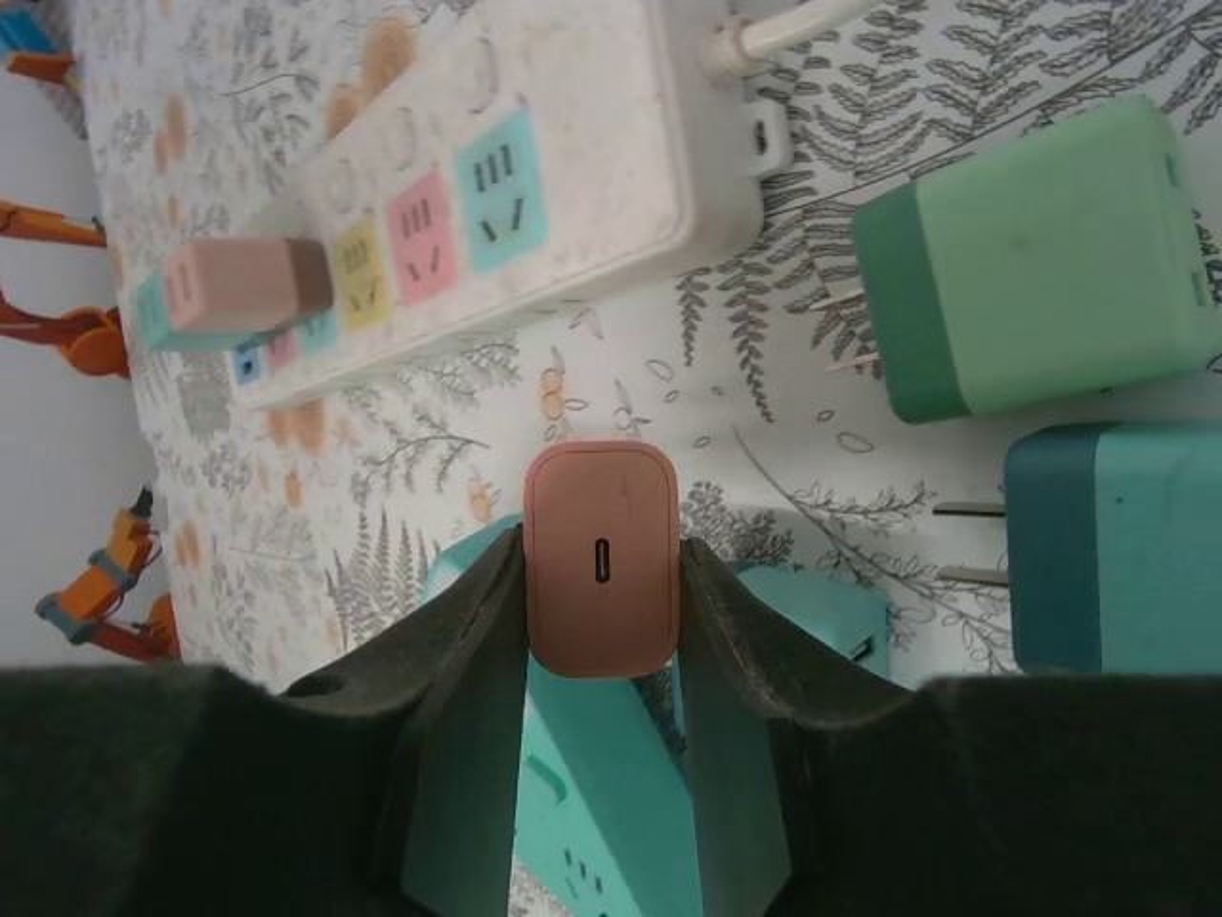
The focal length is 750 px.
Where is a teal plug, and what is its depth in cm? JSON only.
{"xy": [1033, 272], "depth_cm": 11.3}
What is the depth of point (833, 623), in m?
0.154
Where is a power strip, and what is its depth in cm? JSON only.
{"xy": [554, 163], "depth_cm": 17.8}
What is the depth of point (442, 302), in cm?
22.3
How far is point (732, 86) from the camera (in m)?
0.161
